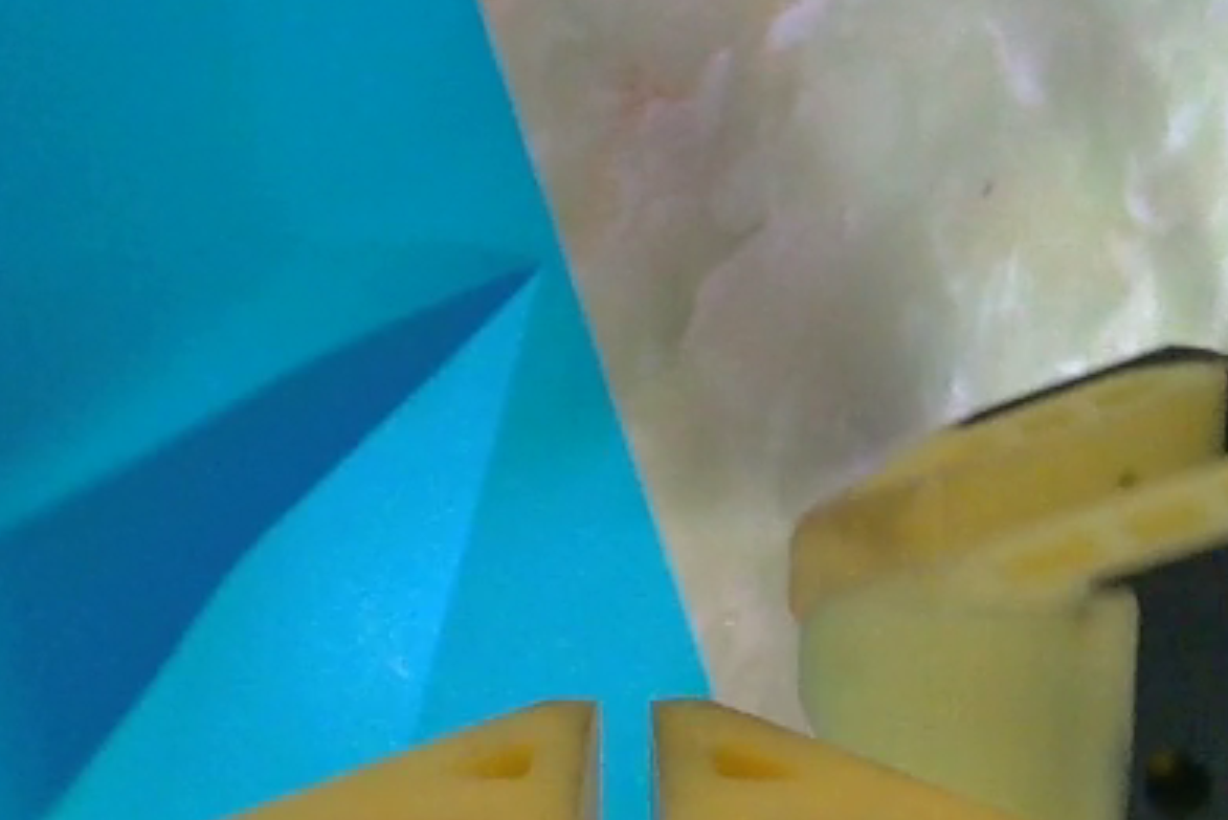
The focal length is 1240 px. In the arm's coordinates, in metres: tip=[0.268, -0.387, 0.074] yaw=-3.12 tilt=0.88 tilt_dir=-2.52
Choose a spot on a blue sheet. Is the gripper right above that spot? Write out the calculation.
Blue sheet: pixel (111, 422)
Where the gripper would land: (248, 534)
Error right in the image ≈ -0.016 m
Error up in the image ≈ 0.014 m
Image right, in the arm's axes = (cos(yaw), sin(yaw)) = (cos(-3.12), sin(-3.12)) = (-1.000, -0.022)
Image up, in the arm's axes = (-sin(yaw), cos(yaw)) = (0.022, -1.000)
Move = error right × image right + error up × image up = -0.016 × (-1.000, -0.022) + 0.014 × (0.022, -1.000) = (0.016, -0.014) m
Goal = tip + move = (0.268, -0.387) + (0.016, -0.014) = (0.284, -0.401) m
Distance to move = √(0.016² + (-0.014)²) = 0.021 m
Lined up (within 0.02 m)? 0.021 ≥ 0.02, so no
